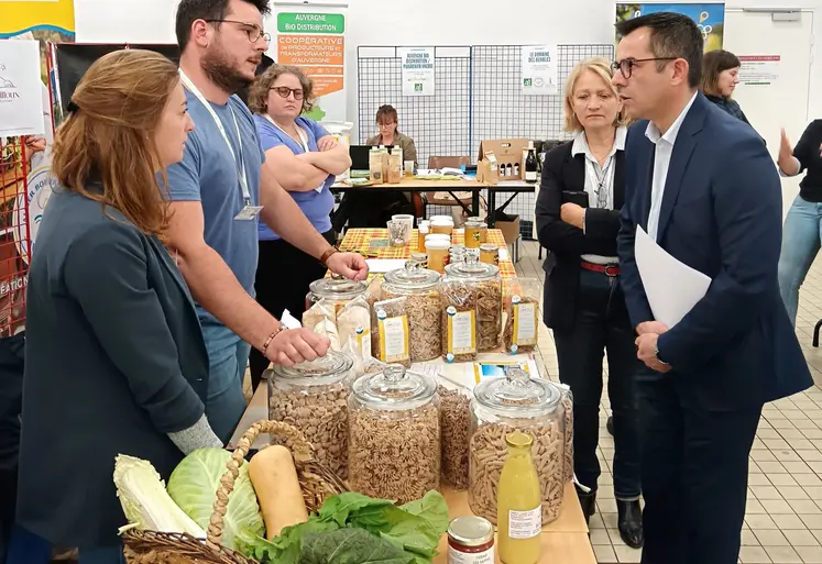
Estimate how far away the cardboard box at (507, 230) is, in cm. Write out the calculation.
Edges: (508, 214), (508, 245)
Actual size ≈ 28.4 cm
Apparent size = 245 - 214 = 31 px
Focal length ≈ 740 px
Distance = focal length × actual size / apparent size = 740 × 28.4 / 31 = 677.9 cm
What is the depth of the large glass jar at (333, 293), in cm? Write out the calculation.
Edges: (309, 286), (366, 293)
Actual size ≈ 16.0 cm
Apparent size = √((366 - 309)² + (293 - 286)²) = 57 px
Distance = focal length × actual size / apparent size = 740 × 16.0 / 57 = 207.7 cm
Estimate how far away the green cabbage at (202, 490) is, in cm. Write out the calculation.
Edges: (183, 459), (264, 533)
Actual size ≈ 18.3 cm
Apparent size = √((264 - 183)² + (533 - 459)²) = 110 px
Distance = focal length × actual size / apparent size = 740 × 18.3 / 110 = 123.1 cm
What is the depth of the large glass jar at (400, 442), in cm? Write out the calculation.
Edges: (399, 364), (400, 503)
Actual size ≈ 26.4 cm
Apparent size = √((400 - 399)² + (503 - 364)²) = 139 px
Distance = focal length × actual size / apparent size = 740 × 26.4 / 139 = 140.5 cm
